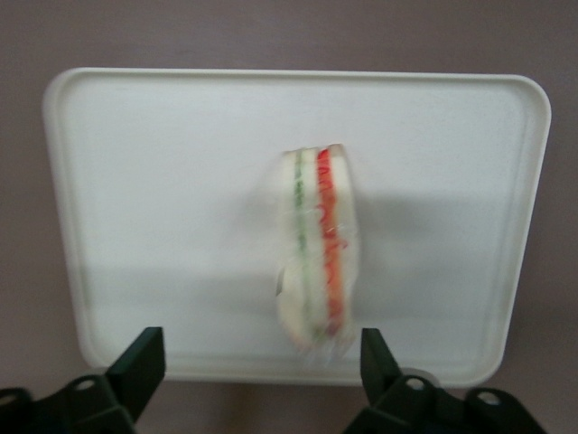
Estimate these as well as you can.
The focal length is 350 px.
direct distance the tray seen at (x=135, y=182)–the sandwich seen at (x=316, y=244): 0.16m
the tray seen at (x=135, y=182) maximum length: 0.39m
width of the tray seen at (x=135, y=182) in scene: 0.27m
depth reading for the sandwich seen at (x=316, y=244): 0.26m
